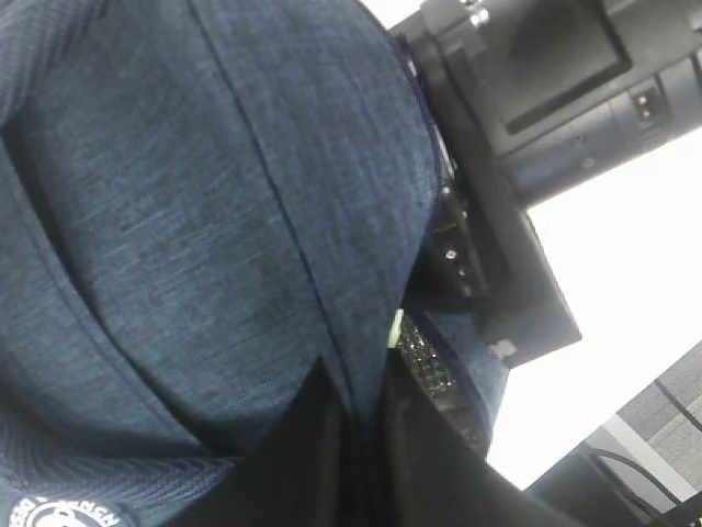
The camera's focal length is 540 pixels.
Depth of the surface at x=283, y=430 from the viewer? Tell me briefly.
Roughly 8.4 cm from the viewpoint.

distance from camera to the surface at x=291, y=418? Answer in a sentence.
The surface at x=291, y=418 sits about 8.7 cm away.

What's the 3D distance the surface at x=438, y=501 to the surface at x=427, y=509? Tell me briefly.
Around 0.3 cm, point to point.

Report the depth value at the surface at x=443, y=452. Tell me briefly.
About 7.8 cm from the camera.

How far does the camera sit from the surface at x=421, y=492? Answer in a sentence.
The depth is 6.8 cm.

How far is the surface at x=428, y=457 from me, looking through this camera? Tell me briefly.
Somewhere near 7.7 cm.

